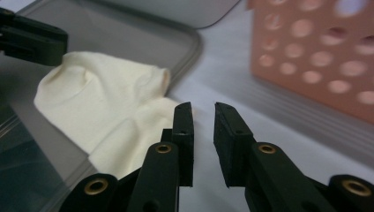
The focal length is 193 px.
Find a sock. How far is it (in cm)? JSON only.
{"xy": [109, 109], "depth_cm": 15.0}
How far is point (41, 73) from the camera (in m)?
0.207
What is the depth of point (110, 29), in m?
0.233
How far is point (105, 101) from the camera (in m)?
0.155
